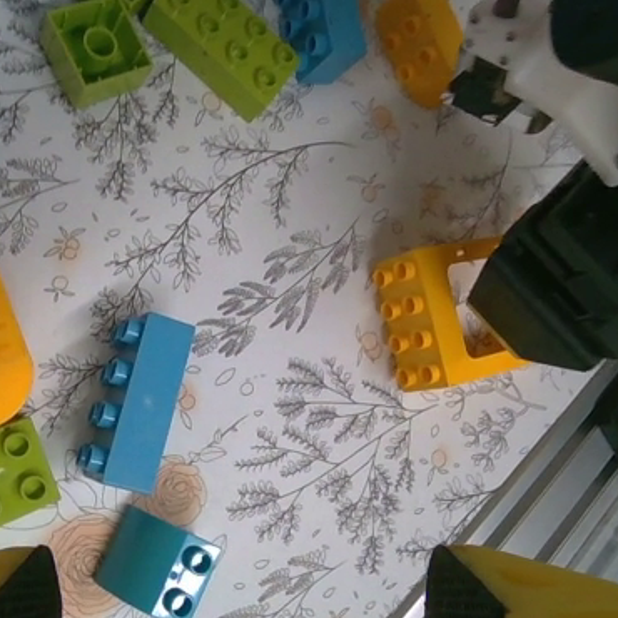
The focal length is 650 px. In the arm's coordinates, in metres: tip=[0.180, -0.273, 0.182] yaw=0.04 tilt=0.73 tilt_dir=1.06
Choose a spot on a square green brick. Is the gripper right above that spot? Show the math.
Square green brick: pixel (4, 475)
Where the gripper would land: (61, 498)
Error right in the image ~ -0.020 m
Error up in the image ~ 0.009 m
Image right, in the arm's axes = (cos(yaw), sin(yaw)) = (cos(0.04), sin(0.04)) = (0.999, 0.040)
Image up, in the arm's axes = (-sin(yaw), cos(yaw)) = (-0.040, 0.999)
Move = error right * image right + error up * image up = -0.020 * (0.999, 0.040) + 0.009 * (-0.040, 0.999) = (-0.020, 0.008) m
Target = tip + move = (0.180, -0.273) + (-0.020, 0.008) = (0.160, -0.265) m
Length of the move = sqrt((-0.020)**2 + 0.008**2) = 0.022 m
Lined up (within 0.02 m)? 0.022 >= 0.02, so no
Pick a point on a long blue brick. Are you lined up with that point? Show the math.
Long blue brick: pixel (137, 400)
Where the gripper would land: (61, 498)
Error right in the image ~ 0.023 m
Error up in the image ~ 0.034 m
Image right, in the arm's axes = (cos(yaw), sin(yaw)) = (cos(0.04), sin(0.04)) = (0.999, 0.040)
Image up, in the arm's axes = (-sin(yaw), cos(yaw)) = (-0.040, 0.999)
Move = error right * image right + error up * image up = 0.023 * (0.999, 0.040) + 0.034 * (-0.040, 0.999) = (0.022, 0.035) m
Target = tip + move = (0.180, -0.273) + (0.022, 0.035) = (0.202, -0.238) m
Length of the move = sqrt(0.022**2 + 0.035**2) = 0.041 m
Lined up (within 0.02 m)? 0.041 >= 0.02, so no
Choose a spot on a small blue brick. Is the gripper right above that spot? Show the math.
Small blue brick: pixel (161, 563)
Where the gripper would land: (61, 498)
Error right in the image ~ 0.035 m
Error up in the image ~ -0.023 m
Image right, in the arm's axes = (cos(yaw), sin(yaw)) = (cos(0.04), sin(0.04)) = (0.999, 0.040)
Image up, in the arm's axes = (-sin(yaw), cos(yaw)) = (-0.040, 0.999)
Move = error right * image right + error up * image up = 0.035 * (0.999, 0.040) + (-0.023) * (-0.040, 0.999) = (0.036, -0.022) m
Target = tip + move = (0.180, -0.273) + (0.036, -0.022) = (0.216, -0.295) m
Length of the move = sqrt(0.036**2 + (-0.022)**2) = 0.042 m
Lined up (within 0.02 m)? 0.042 >= 0.02, so no
